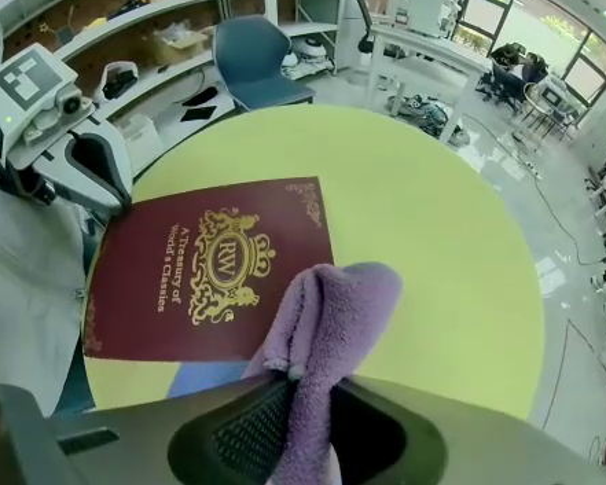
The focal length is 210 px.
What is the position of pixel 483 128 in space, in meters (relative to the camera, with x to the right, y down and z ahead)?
(2.130, -1.452, 1.859)

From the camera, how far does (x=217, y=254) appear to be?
0.515 ft

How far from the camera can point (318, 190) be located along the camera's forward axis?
0.609 feet

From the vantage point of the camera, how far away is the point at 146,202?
192 mm

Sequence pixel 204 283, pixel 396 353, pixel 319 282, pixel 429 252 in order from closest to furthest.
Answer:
pixel 319 282 < pixel 204 283 < pixel 396 353 < pixel 429 252

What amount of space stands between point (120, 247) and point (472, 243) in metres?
0.398

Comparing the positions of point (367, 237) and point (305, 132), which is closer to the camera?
point (367, 237)

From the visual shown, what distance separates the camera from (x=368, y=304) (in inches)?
3.87

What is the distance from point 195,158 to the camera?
0.953 ft

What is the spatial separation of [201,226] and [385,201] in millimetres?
208

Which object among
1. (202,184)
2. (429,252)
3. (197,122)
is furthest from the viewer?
(197,122)

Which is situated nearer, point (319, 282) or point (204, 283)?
point (319, 282)

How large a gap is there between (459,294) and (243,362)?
22.8 cm

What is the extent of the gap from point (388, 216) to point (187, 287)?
0.726 feet

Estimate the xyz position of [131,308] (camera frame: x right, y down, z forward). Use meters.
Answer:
(-0.143, 0.050, 0.137)

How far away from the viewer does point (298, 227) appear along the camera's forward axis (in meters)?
0.167

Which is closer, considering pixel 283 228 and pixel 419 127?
pixel 283 228

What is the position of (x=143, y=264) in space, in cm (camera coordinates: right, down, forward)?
(-14.0, 1.6, 15.5)

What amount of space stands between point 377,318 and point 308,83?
2681 mm

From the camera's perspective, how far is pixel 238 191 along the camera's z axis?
0.190 meters

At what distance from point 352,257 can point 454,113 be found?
1.198m

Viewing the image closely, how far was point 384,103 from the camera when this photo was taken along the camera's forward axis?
184.7 cm

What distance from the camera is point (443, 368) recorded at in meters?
0.156
